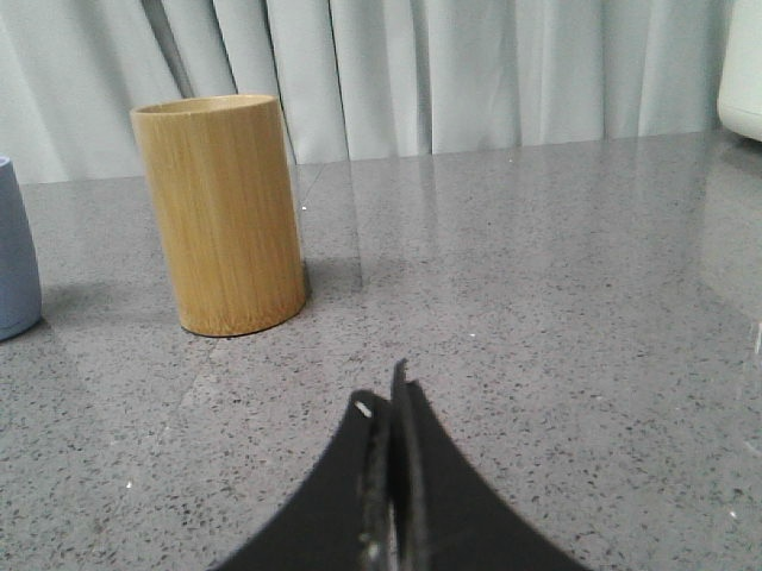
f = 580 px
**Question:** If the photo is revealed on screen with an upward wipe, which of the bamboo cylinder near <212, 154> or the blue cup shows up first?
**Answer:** The blue cup

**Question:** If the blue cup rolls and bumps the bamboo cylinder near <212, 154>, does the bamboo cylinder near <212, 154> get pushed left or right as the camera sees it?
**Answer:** Right

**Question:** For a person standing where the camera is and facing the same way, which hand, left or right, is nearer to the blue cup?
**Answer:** Left

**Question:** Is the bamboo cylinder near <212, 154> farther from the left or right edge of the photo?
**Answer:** Right

